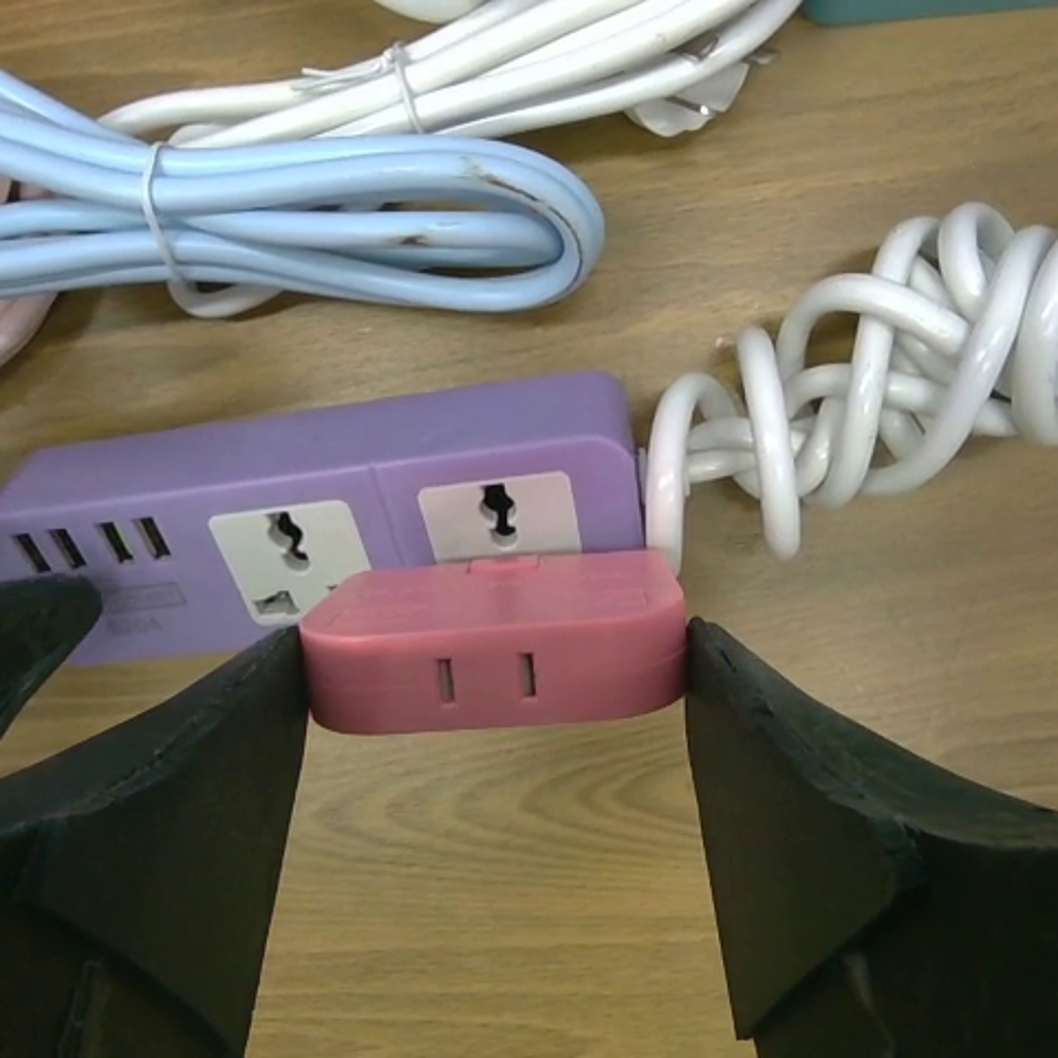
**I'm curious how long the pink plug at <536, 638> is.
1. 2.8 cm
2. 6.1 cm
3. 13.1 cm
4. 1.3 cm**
2.

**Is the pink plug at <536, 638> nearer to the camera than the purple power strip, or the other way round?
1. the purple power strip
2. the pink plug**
2.

